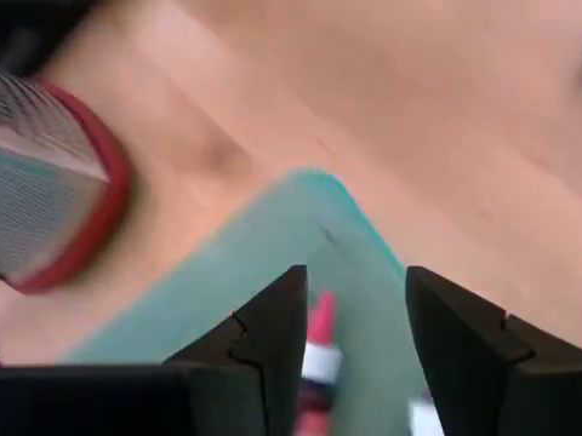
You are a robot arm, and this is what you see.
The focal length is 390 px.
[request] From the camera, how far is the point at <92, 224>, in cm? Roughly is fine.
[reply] 26 centimeters.
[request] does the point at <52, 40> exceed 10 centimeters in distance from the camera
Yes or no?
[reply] Yes.
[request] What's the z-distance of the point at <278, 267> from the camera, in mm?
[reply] The camera is 228 millimeters from the point at <278, 267>.
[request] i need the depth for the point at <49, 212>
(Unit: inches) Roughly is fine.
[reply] Depth: 9 inches.
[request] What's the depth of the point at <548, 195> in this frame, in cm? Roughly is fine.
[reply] About 18 centimeters.
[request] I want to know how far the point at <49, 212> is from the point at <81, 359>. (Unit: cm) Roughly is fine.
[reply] About 10 centimeters.
